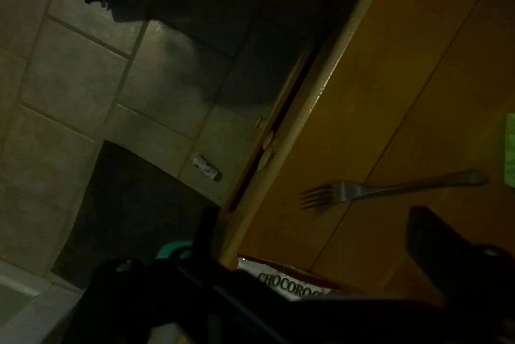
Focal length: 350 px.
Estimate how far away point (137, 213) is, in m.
1.246
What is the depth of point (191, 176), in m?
1.200
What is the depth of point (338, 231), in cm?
38.0
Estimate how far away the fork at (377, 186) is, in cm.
35.0
